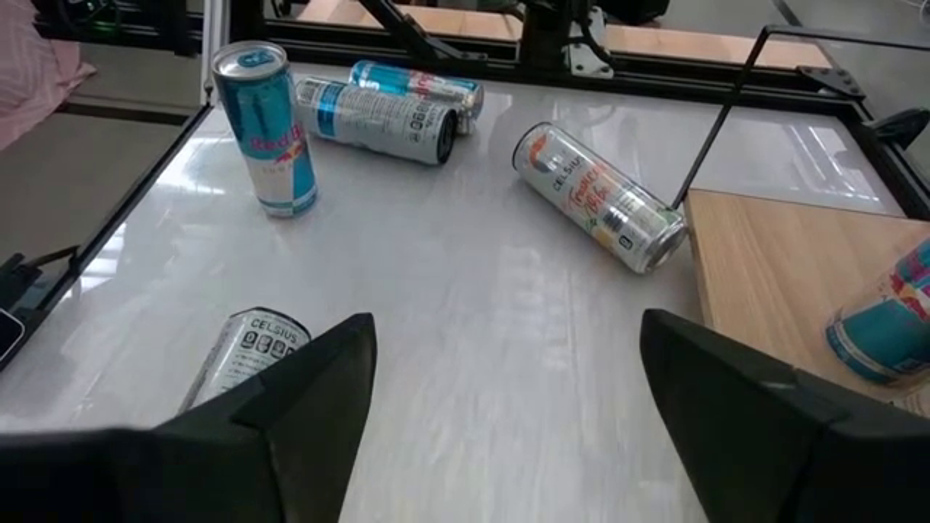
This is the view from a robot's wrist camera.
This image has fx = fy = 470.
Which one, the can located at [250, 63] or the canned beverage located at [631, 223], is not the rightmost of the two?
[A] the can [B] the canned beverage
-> [A] the can
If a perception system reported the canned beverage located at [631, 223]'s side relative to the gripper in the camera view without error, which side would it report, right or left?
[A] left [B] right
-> [B] right
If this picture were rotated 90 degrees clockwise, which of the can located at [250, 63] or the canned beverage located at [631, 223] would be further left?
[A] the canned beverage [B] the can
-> [A] the canned beverage
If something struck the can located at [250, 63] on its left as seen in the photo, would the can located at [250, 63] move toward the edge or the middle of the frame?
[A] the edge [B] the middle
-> [B] the middle
